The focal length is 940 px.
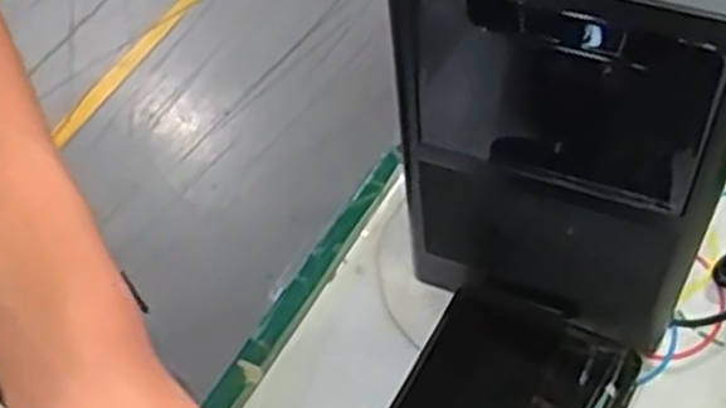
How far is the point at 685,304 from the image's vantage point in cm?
69.9

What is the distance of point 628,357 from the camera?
2.078ft

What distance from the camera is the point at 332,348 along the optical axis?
729 millimetres

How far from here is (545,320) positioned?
68.7 centimetres

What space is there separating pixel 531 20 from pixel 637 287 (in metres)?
0.236

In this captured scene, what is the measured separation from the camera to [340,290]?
29.41 inches

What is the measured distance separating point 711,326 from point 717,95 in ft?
0.917

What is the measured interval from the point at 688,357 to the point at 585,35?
335 millimetres

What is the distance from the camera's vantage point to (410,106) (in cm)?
55.4

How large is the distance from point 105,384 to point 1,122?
0.102m

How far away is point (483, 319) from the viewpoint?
70.8 centimetres

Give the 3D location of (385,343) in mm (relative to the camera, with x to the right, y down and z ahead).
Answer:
(18, 104, 721)

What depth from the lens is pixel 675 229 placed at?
1.776 ft

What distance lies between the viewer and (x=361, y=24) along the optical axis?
1832mm

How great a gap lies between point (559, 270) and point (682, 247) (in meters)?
0.099

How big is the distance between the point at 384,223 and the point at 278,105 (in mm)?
1256

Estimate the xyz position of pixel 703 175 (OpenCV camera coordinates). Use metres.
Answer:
(0.183, -0.015, 0.498)

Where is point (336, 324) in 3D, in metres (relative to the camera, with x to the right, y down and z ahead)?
(-0.020, 0.092, 0.737)
